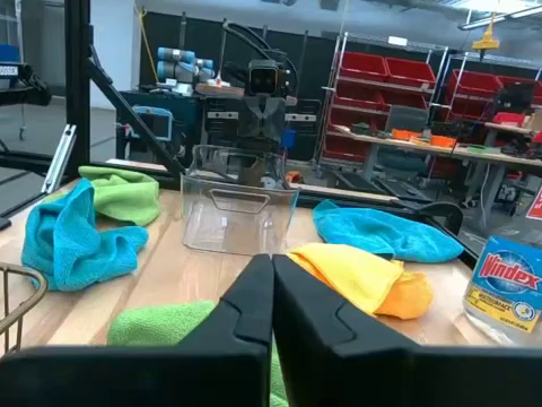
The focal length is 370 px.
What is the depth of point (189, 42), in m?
4.284
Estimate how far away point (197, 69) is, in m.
2.774
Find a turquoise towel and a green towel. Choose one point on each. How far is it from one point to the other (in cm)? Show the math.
Turquoise towel: at (81, 256), depth ~ 38.7 cm
Green towel: at (151, 326), depth ~ 26.0 cm
Difference across the image ~ 10.9 cm
Depth difference = 38.7 - 26.0 = 12.7 cm
Distance = sqrt(difference across the image**2 + depth difference**2) = sqrt(10.9**2 + 12.7**2) = 16.7 cm
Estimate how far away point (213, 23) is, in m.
4.223
